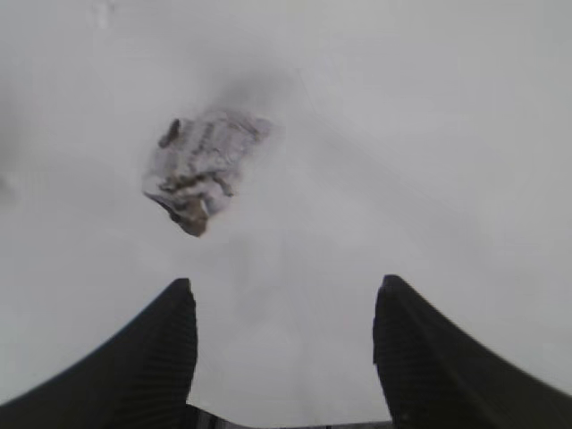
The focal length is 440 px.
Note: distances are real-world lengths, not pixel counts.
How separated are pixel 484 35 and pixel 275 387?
20.8cm

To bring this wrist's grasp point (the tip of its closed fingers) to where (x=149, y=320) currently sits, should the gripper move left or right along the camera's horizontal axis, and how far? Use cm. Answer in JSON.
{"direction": "left", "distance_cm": 2.8}

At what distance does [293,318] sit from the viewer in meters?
0.234

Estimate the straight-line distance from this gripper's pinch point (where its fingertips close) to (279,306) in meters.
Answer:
0.114

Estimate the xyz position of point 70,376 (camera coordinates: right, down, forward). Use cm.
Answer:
(-3.6, 3.0, 7.3)

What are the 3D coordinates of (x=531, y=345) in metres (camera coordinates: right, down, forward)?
(0.139, 0.084, 0.253)

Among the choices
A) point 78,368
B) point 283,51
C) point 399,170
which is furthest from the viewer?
point 399,170

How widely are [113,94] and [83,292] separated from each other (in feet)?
0.325

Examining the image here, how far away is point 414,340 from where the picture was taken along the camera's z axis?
3.53 inches

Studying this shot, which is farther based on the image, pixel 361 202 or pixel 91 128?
pixel 361 202

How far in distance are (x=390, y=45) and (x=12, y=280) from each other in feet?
0.688

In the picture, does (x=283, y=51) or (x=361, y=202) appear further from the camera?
(x=361, y=202)

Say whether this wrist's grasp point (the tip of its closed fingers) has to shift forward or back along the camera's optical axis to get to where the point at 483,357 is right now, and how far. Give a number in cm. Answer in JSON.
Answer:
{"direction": "back", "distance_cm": 4.2}

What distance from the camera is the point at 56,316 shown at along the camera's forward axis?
0.221 metres

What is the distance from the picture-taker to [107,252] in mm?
214

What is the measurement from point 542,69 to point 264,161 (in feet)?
0.450

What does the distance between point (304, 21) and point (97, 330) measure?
181 mm

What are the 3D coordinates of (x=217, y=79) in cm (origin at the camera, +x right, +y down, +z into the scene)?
(-3.1, -5.3, 19.6)

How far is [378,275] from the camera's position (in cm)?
23.1

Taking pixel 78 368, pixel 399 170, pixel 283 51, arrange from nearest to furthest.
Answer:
1. pixel 78 368
2. pixel 283 51
3. pixel 399 170

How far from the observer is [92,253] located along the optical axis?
213 mm

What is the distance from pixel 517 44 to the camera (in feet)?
0.666

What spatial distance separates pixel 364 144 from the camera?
0.210 meters

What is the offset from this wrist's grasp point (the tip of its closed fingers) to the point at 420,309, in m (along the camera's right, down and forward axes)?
(0.030, -0.001, -0.025)

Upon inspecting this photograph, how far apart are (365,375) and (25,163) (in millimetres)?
205

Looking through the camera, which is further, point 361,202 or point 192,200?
point 361,202

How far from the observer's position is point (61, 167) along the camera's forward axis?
20.1 centimetres
